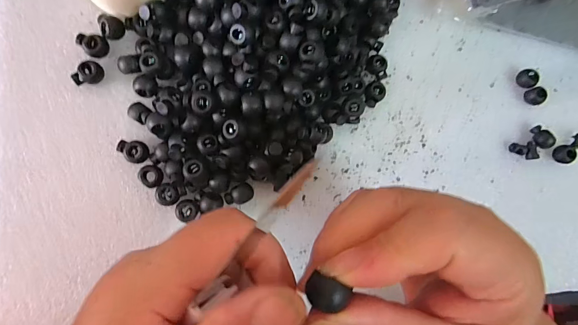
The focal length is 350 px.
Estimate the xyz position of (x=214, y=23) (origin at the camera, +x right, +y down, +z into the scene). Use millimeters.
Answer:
(-49, -91, 231)

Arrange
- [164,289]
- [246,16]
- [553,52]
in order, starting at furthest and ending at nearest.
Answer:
[553,52] > [246,16] > [164,289]

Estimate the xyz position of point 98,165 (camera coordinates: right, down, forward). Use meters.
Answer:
(-0.128, 0.002, 0.235)

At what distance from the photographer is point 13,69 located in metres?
0.231

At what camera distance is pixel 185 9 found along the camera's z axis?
23.4cm

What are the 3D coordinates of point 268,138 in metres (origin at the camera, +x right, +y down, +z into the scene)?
(-0.014, -0.016, 0.242)

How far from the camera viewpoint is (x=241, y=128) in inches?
8.70

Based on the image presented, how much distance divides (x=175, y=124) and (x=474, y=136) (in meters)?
0.229

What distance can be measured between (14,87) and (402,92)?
0.273 meters

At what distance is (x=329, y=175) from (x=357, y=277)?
148mm

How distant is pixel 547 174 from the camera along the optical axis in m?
0.293

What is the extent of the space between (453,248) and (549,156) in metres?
0.245

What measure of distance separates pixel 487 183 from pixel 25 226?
0.335 meters

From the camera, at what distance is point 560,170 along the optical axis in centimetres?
29.3

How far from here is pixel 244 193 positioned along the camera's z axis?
0.240m

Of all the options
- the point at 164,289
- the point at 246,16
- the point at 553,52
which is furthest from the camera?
the point at 553,52

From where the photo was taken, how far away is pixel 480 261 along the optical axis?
0.112m

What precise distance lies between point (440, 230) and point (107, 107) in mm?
222

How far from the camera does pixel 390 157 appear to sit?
0.891 feet

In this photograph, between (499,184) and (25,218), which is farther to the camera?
(499,184)

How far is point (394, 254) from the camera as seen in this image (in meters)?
0.115

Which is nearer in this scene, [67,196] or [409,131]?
[67,196]

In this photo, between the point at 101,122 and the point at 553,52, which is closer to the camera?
the point at 101,122
